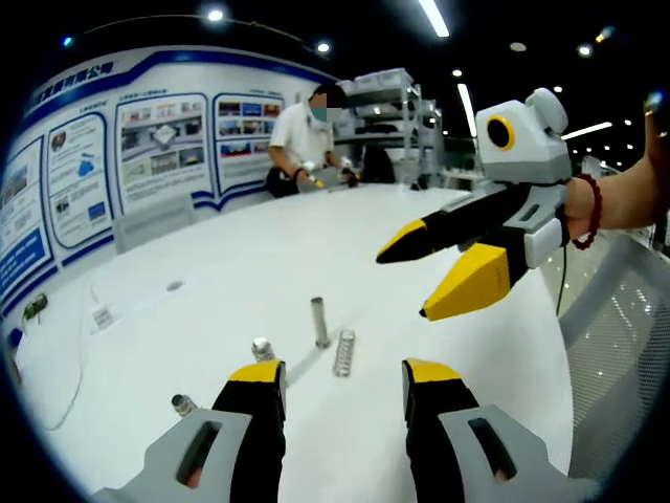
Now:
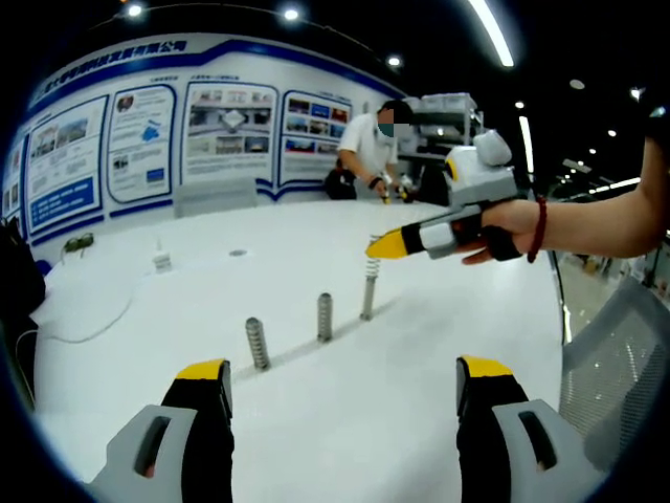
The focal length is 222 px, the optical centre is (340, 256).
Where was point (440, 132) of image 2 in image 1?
[377, 111]
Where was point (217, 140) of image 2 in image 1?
[151, 160]
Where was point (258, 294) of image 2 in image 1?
[198, 337]
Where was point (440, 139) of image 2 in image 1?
[377, 118]
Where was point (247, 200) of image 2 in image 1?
[186, 218]
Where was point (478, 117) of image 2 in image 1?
[416, 90]
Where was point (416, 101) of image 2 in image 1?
[349, 83]
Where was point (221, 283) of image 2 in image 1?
[160, 329]
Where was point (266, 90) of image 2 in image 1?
[195, 98]
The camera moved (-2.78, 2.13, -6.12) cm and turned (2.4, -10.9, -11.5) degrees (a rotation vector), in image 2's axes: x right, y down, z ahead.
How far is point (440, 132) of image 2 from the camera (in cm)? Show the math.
Same point in image 1: (377, 111)
Lens distortion: too large to triangulate
Depth ~ 316.1 cm
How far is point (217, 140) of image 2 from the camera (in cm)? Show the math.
Same point in image 1: (151, 160)
Lens distortion: too large to triangulate
Depth ~ 163.6 cm
